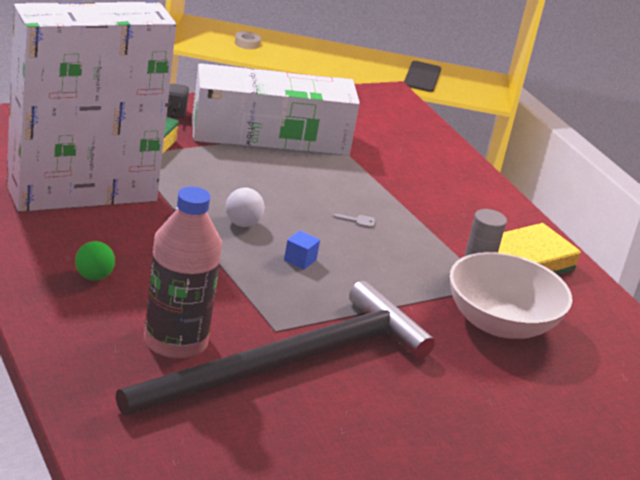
How far away from the viewer does the box located at (88, 103) sit in meters? Just the number. Answer: 1.43
How far is the point at (278, 447) from where the picture was taken in meters? Just the number. Answer: 1.20
What's the distance from my viewpoint to the bottle located at (183, 278) in meters? Just the number. Answer: 1.24
Depth-wise, the point at (198, 392) or the point at (541, 231): which comes first? Answer: point at (198, 392)
What distance separates the ball located at (244, 207) from the camera in meters? Just the number. Answer: 1.49
Using depth, how far is the bottle located at (183, 278) from the point at (82, 142) in meters? Just the number. Answer: 0.29
